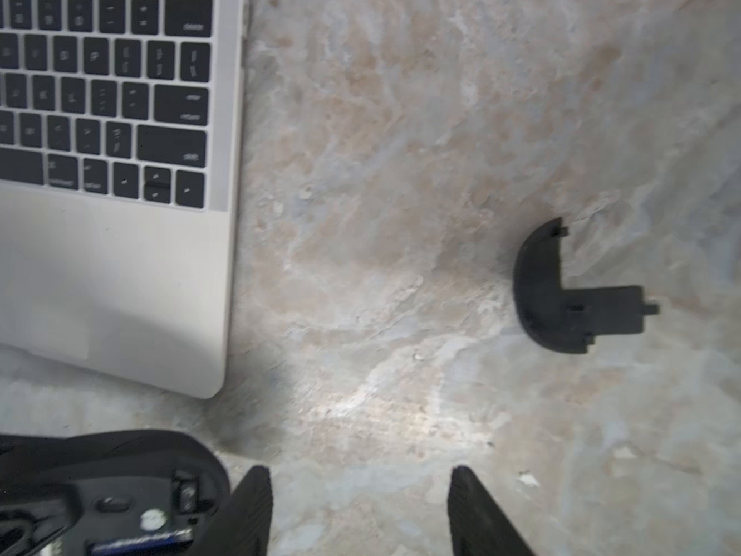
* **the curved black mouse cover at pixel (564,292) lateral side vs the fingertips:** Right.
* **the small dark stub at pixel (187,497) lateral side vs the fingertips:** Left.
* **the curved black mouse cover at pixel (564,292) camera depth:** 0.17 m.
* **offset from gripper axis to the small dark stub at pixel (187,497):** Left by 0.08 m; down by 0.07 m.
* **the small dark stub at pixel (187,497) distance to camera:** 0.16 m.
